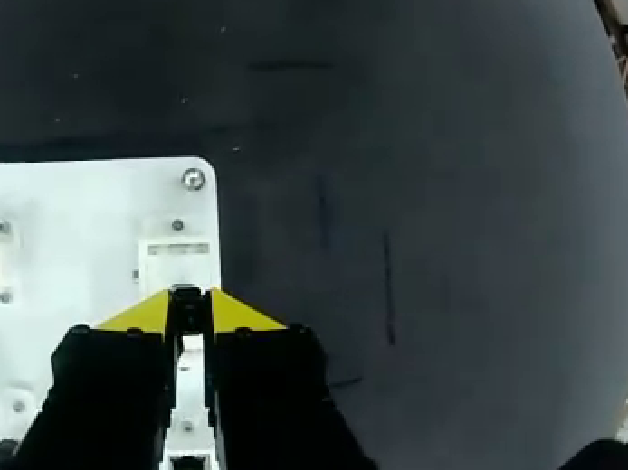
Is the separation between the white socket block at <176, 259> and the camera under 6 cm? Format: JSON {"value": false}
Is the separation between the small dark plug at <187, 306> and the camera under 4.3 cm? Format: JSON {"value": false}
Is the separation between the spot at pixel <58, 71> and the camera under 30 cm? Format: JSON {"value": true}
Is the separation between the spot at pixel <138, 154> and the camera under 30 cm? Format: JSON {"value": true}
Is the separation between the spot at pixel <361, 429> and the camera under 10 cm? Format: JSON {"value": false}
